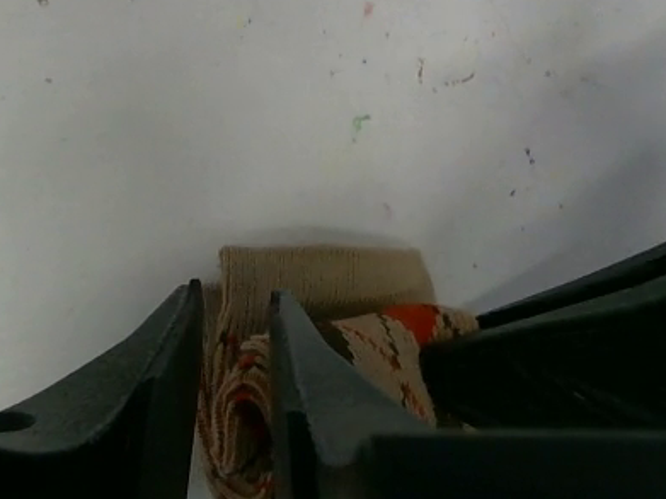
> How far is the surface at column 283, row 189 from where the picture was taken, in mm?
~207mm
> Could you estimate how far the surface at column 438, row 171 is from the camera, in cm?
~23.1cm
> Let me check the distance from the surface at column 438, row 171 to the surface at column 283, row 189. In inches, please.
~2.3in
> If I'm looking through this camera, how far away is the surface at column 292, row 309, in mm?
~129mm
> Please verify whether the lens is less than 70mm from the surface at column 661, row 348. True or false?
false
